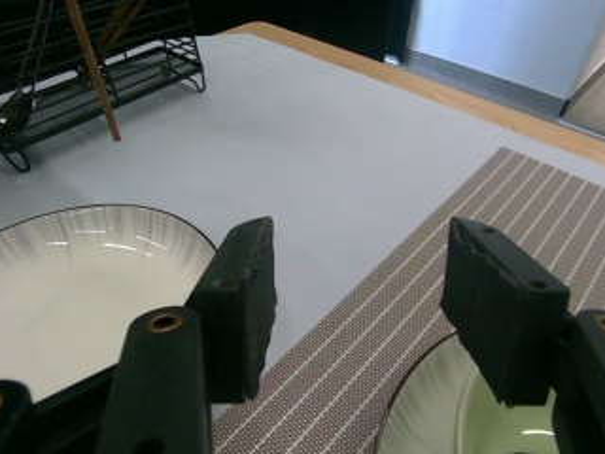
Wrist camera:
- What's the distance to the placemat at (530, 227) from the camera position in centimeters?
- 29.6 cm.
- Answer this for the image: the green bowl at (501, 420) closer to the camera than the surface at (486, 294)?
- No.
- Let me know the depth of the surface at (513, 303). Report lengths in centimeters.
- 6.9 cm.
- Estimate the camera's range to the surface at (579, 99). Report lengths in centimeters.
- 167.8 cm.
